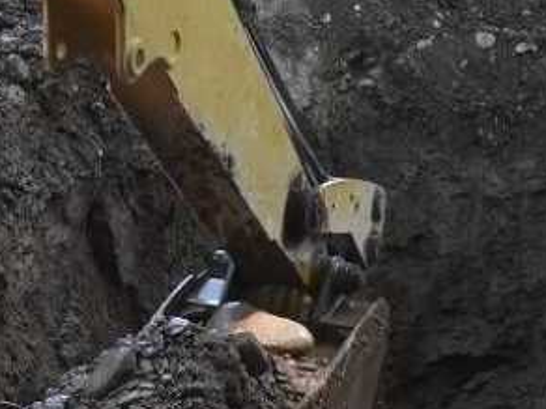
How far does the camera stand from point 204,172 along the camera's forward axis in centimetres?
522

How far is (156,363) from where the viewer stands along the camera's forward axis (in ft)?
17.1

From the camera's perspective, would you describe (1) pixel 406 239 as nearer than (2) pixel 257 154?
No

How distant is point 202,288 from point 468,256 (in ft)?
7.40

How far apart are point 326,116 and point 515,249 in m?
1.00

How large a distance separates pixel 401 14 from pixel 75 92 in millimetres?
1735

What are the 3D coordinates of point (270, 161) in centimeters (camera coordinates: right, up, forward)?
(-1, 12, 546)

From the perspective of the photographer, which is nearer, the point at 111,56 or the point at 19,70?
the point at 111,56

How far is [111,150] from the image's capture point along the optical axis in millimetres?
7290

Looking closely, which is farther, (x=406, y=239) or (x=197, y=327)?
(x=406, y=239)

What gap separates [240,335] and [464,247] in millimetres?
2581

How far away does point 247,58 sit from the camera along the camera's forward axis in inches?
206

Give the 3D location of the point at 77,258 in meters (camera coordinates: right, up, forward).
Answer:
(-0.71, -0.20, 7.02)

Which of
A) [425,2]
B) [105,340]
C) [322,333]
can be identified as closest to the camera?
[322,333]

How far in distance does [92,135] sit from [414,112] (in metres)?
1.52

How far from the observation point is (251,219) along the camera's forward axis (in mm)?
5464

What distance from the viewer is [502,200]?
25.8 feet

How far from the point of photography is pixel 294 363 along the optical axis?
5.61 m

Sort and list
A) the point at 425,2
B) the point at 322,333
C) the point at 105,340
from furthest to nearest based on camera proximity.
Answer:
the point at 425,2 → the point at 105,340 → the point at 322,333

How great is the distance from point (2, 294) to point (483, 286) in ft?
6.94

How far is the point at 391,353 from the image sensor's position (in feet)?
25.2

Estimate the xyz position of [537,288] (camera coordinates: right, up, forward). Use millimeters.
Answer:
(1090, -348, 7701)

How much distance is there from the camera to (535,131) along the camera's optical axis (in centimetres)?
797
